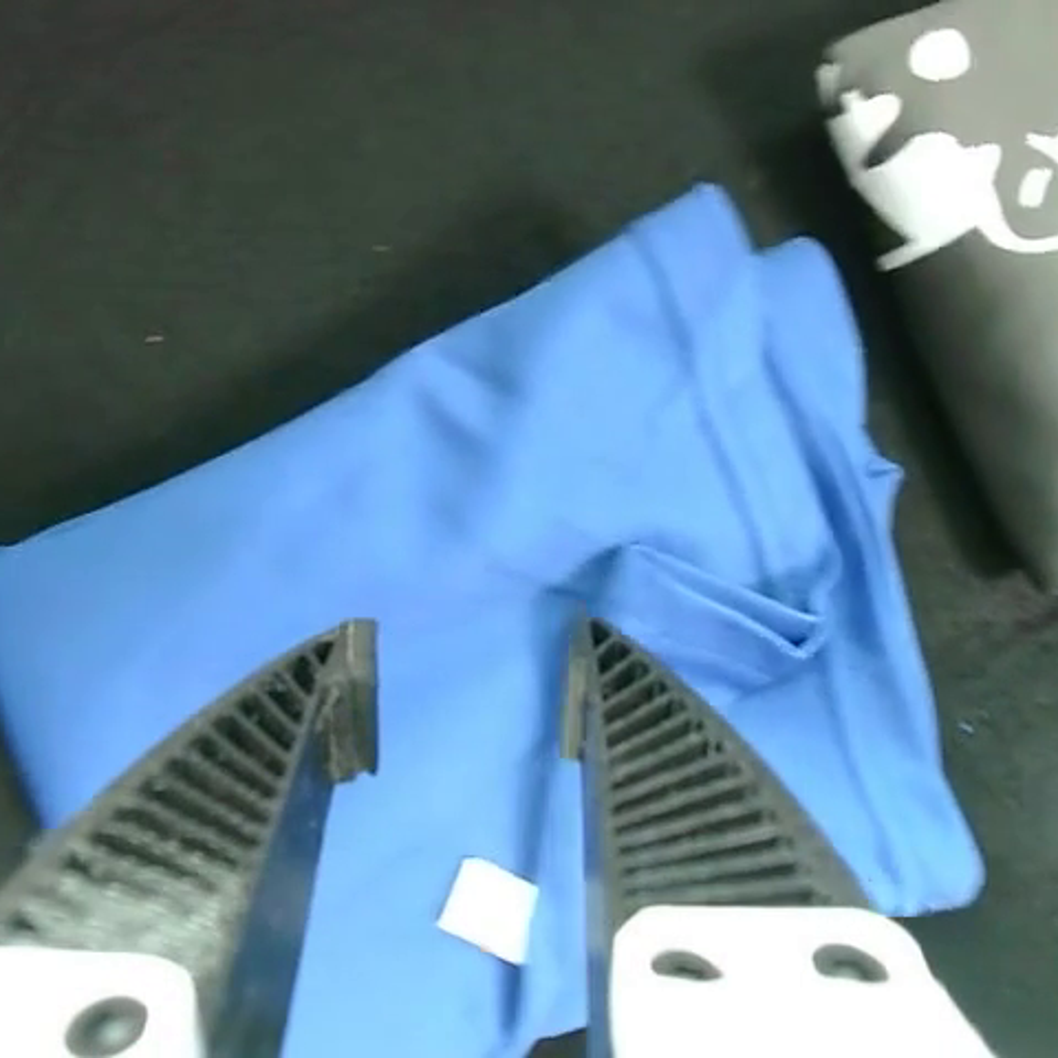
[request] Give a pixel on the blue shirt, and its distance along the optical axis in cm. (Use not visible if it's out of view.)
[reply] (439, 508), 24.2 cm
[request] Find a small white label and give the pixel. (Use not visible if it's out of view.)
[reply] (486, 902)
